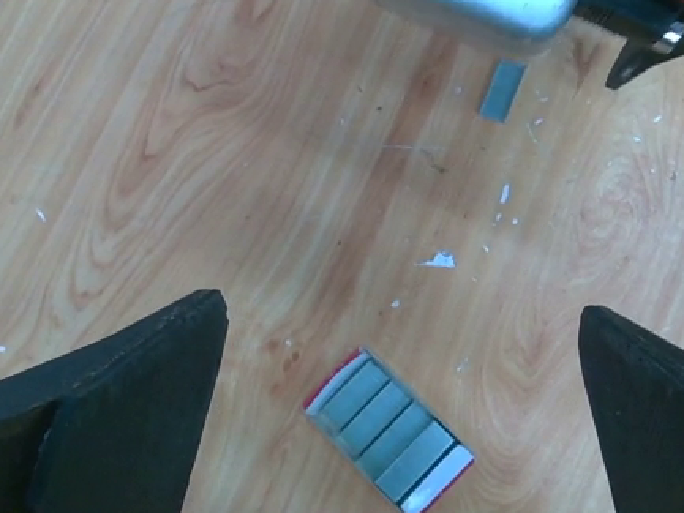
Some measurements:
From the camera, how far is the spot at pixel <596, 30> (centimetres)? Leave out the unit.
27.8

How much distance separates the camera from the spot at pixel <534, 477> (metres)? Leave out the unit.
0.261

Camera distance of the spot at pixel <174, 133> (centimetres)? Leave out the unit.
30.3

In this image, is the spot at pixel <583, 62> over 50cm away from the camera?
no

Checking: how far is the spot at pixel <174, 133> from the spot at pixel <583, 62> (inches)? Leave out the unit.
7.8

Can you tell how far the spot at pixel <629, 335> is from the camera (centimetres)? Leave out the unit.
11.4

